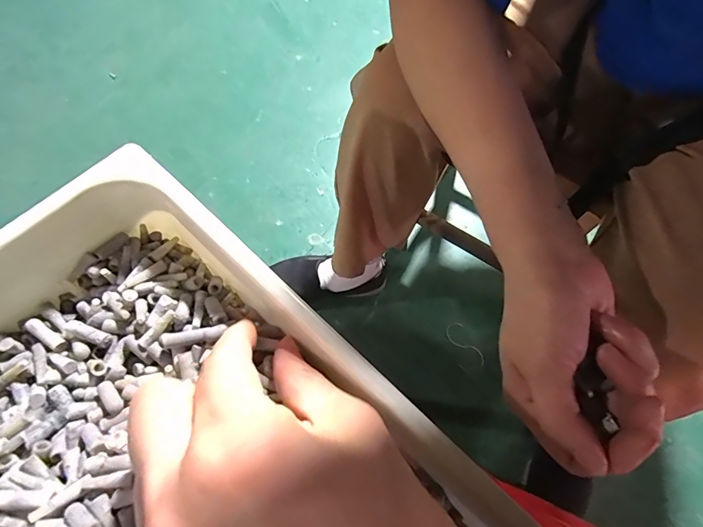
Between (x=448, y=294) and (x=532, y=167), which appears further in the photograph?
(x=448, y=294)

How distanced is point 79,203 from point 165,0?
1098 mm

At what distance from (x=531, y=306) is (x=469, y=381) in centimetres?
52.9

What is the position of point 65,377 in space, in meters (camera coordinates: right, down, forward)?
(-0.131, 0.052, 0.183)

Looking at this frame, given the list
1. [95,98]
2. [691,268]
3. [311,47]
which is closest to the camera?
[691,268]

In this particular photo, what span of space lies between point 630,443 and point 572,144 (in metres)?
0.372

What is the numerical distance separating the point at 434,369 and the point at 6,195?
2.891 ft

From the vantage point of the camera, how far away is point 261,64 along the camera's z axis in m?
0.926

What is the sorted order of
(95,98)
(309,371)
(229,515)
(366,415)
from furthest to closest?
(95,98), (309,371), (366,415), (229,515)

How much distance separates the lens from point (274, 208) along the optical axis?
80.8 centimetres

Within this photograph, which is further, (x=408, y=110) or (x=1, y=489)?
(x=408, y=110)

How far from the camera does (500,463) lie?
632 mm

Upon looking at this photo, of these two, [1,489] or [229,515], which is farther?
[1,489]

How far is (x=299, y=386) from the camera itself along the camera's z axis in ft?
0.502

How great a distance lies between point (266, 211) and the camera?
0.804 m

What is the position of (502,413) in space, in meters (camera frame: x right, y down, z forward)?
(0.252, 0.251, 0.668)

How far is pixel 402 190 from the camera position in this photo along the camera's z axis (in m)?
0.407

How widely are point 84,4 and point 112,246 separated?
1.132 m

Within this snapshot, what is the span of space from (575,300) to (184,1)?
3.883ft

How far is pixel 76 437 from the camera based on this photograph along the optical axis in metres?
0.169

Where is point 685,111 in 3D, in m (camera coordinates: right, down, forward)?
(0.296, -0.135, 0.354)

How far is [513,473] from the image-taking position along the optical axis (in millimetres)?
622

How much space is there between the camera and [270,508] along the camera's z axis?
0.317 feet
